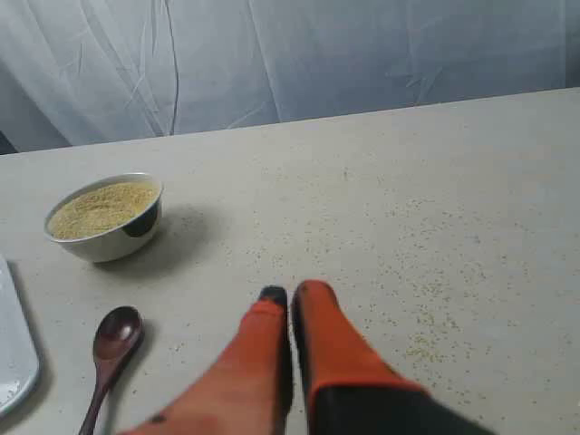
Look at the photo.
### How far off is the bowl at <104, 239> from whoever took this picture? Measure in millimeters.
Approx. 427 millimeters

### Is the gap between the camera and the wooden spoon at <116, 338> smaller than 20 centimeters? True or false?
False

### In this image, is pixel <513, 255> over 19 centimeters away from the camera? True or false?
True

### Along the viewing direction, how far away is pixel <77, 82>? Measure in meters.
Approx. 0.900 meters

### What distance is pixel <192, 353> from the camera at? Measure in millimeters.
Approx. 350 millimeters

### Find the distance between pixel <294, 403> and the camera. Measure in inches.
Approx. 11.7 inches

